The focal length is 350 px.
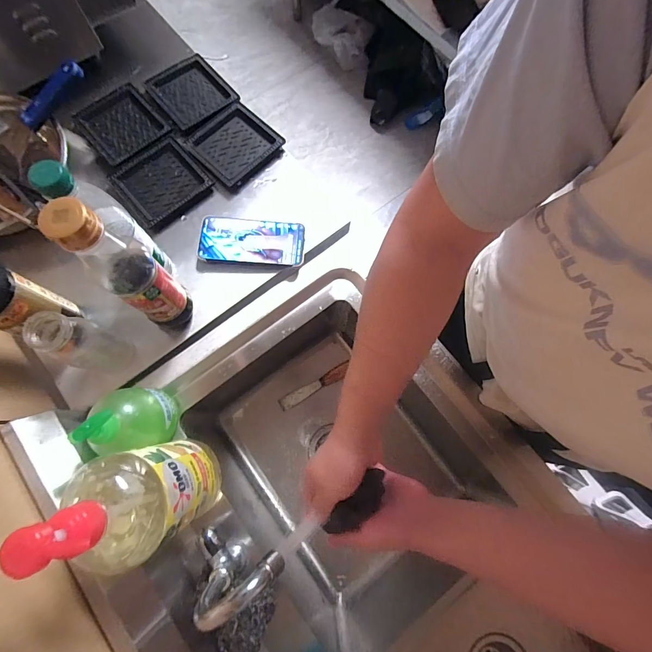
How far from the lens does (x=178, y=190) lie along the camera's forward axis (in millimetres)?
609

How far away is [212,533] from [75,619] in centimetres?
14.8

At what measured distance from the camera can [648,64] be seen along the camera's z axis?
6.29 inches

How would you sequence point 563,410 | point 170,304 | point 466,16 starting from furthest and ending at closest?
1. point 466,16
2. point 170,304
3. point 563,410

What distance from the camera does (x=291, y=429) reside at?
29.21 inches

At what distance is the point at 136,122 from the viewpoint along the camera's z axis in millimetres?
647

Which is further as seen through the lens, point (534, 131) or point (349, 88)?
point (349, 88)

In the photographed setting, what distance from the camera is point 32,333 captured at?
388 millimetres

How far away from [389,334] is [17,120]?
757mm

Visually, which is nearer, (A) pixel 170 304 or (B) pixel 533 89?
(B) pixel 533 89

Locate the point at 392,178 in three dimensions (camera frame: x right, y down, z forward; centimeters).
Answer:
(33.1, -74.2, 174.9)

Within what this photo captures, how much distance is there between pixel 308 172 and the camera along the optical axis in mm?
1771

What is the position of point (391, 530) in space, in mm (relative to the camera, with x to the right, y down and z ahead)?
(75, 238, 403)

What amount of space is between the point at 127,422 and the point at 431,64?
1954mm

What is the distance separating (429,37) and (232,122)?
130.9 cm

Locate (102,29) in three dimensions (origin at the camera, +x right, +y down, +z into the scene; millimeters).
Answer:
(-433, -573, 672)

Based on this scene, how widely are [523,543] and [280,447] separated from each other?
48.1cm

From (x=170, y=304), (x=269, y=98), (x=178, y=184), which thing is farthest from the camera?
(x=269, y=98)

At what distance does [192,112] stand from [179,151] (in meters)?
0.103

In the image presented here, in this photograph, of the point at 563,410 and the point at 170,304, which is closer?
the point at 563,410

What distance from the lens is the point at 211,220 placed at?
1.881 feet

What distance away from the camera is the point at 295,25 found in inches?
88.26

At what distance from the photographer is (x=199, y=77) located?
0.687m
